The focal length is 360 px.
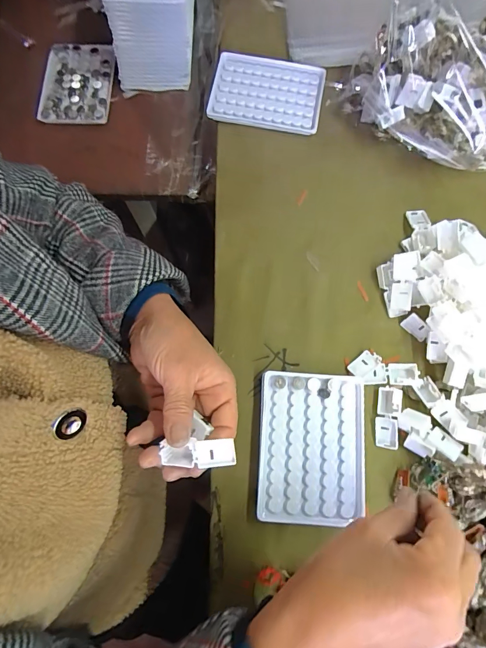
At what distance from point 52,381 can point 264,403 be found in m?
0.181

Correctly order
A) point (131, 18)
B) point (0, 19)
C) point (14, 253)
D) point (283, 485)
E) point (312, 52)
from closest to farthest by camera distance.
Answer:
point (14, 253), point (283, 485), point (131, 18), point (312, 52), point (0, 19)

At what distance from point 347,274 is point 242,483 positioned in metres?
0.236

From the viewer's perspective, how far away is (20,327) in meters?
0.231

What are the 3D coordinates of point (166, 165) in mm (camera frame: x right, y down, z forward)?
(-100, -208, 468)

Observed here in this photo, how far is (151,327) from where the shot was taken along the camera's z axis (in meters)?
0.286

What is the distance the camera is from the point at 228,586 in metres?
0.310

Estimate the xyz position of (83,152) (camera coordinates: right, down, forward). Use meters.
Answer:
(-0.213, -0.230, 0.477)

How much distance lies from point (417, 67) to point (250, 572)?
1.732 ft

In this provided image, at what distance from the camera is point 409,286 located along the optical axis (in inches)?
14.03

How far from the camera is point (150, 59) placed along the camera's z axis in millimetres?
446

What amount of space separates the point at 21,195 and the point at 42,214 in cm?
3.5

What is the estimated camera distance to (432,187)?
15.77 inches

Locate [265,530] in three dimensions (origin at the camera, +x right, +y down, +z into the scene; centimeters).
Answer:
(2.0, 18.7, 32.3)

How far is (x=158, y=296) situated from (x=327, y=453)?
0.679 ft

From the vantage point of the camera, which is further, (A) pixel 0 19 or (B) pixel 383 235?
(A) pixel 0 19

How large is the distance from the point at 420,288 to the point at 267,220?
6.84 inches

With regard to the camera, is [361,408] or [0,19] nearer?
[361,408]

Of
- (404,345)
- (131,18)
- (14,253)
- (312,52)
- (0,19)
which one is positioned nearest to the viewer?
(14,253)

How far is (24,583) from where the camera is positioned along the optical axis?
211 millimetres

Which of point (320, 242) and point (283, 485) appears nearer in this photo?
point (283, 485)

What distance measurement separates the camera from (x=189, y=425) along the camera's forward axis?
0.853ft

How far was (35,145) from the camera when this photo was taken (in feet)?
1.553
